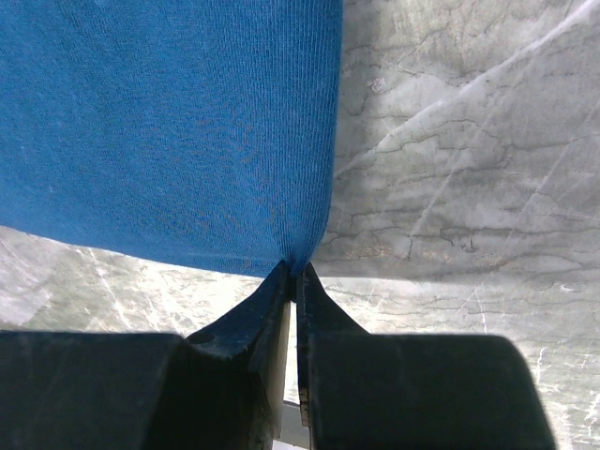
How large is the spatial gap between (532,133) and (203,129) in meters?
0.086

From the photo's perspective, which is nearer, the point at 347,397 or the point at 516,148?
the point at 347,397

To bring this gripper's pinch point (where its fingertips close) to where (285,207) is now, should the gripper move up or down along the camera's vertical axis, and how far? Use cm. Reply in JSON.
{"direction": "up", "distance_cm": 2.3}

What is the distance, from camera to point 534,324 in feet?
0.437

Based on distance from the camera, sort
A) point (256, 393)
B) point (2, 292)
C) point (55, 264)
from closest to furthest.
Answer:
point (256, 393) → point (55, 264) → point (2, 292)

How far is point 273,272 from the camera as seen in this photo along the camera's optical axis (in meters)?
0.128

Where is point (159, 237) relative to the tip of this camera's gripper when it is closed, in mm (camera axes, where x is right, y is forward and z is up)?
(-55, 2, 12)

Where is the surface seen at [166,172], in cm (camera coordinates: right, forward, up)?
(-4.8, 12.4, 1.7)

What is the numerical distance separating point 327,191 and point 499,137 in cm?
4.8

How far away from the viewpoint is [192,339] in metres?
0.076

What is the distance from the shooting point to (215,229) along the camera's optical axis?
0.453ft

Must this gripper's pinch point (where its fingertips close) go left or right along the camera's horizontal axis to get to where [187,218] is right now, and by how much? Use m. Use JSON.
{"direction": "left", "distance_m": 0.040}

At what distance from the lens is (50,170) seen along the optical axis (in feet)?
0.448

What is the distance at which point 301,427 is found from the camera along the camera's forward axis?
321 millimetres

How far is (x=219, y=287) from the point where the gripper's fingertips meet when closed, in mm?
55

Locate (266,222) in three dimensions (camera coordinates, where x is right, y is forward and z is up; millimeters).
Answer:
(-14, 126, 0)

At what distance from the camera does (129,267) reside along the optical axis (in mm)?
201

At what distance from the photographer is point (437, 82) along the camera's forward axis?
83 mm

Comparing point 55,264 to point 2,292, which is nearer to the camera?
point 55,264

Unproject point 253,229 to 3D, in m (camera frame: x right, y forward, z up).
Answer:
(-0.019, 0.132, -0.002)

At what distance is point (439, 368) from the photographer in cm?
3.2

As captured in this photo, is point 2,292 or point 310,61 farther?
point 2,292

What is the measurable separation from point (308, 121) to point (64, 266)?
0.211 metres

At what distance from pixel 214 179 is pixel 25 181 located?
0.084m

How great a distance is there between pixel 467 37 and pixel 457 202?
0.045 meters

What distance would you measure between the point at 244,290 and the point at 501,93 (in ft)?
0.454

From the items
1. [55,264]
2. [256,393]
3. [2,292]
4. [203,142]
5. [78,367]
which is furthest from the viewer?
[2,292]
